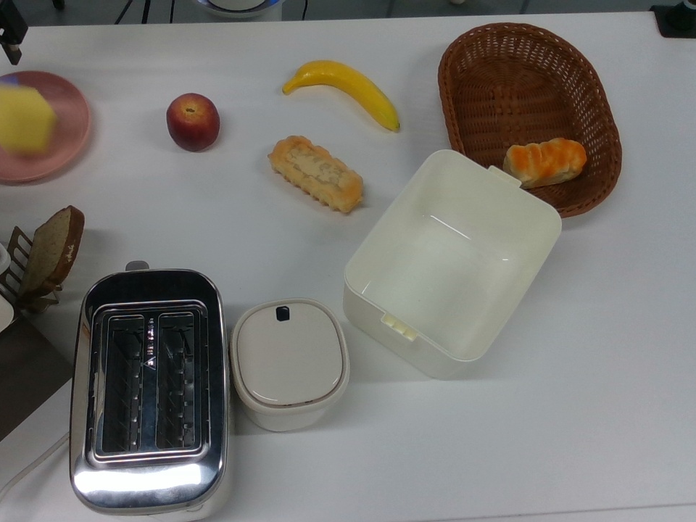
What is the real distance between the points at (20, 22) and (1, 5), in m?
0.041
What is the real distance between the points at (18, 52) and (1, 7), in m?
0.083
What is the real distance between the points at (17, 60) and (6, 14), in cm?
8.3
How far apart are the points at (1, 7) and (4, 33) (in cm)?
5.4
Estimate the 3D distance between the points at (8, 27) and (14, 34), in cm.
1.1
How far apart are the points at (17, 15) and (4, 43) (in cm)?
4.1
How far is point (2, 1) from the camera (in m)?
0.778
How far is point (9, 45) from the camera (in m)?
0.828
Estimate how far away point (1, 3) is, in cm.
77.6
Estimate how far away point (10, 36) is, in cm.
81.3
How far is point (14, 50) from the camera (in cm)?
84.4
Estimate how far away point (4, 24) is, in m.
0.794
